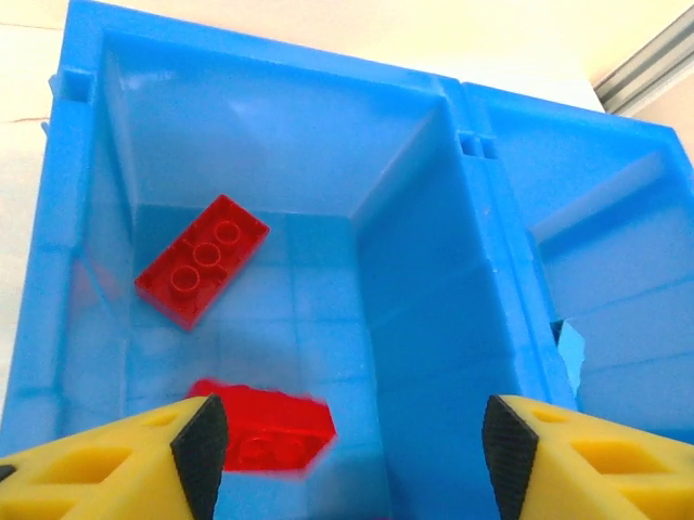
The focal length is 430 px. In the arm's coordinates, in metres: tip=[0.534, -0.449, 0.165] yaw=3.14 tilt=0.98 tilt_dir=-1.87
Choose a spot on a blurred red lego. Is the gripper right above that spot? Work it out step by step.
Blurred red lego: pixel (266, 433)
Where the gripper would land: (266, 443)
Offset right in the image ~ -0.001 m
Offset up in the image ~ 0.003 m
Image right, in the arm's axes = (cos(yaw), sin(yaw)) = (cos(3.14), sin(3.14)) = (-1.000, 0.002)
Image up, in the arm's axes = (-sin(yaw), cos(yaw)) = (-0.002, -1.000)
Move = offset right * image right + offset up * image up = -0.001 * (-1.000, 0.002) + 0.003 * (-0.002, -1.000) = (0.001, -0.003) m
Goal = tip + move = (0.534, -0.449) + (0.001, -0.003) = (0.535, -0.452) m
Length of the move = sqrt(0.001**2 + (-0.003)**2) = 0.003 m
Lined up (within 0.02 m)? 0.003 < 0.02, so yes
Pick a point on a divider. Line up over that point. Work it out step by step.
Divider: pixel (477, 271)
Where the gripper would land: (266, 443)
Offset right in the image ~ 0.062 m
Offset up in the image ~ 0.057 m
Image right, in the arm's axes = (cos(yaw), sin(yaw)) = (cos(3.14), sin(3.14)) = (-1.000, 0.002)
Image up, in the arm's axes = (-sin(yaw), cos(yaw)) = (-0.002, -1.000)
Move = offset right * image right + offset up * image up = 0.062 * (-1.000, 0.002) + 0.057 * (-0.002, -1.000) = (-0.062, -0.057) m
Goal = tip + move = (0.534, -0.449) + (-0.062, -0.057) = (0.472, -0.506) m
Length of the move = sqrt((-0.062)**2 + (-0.057)**2) = 0.084 m
Lined up already (within 0.02 m)? 0.084 >= 0.02, so no
